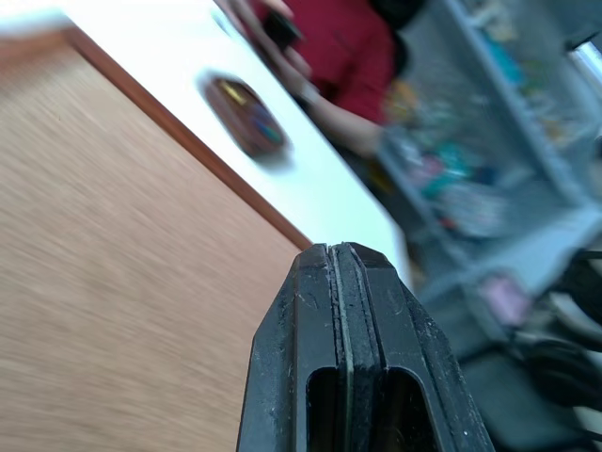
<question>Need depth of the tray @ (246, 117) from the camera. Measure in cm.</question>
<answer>Maybe 30.3cm.</answer>
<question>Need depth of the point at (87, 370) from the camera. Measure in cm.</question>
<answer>Maybe 11.5cm.</answer>
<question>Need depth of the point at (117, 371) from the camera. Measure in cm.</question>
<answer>Maybe 12.2cm.</answer>
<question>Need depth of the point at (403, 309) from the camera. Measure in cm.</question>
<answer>Maybe 6.7cm.</answer>
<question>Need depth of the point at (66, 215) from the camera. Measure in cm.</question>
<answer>Maybe 13.8cm.</answer>
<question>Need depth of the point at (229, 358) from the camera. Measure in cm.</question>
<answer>Maybe 16.4cm.</answer>
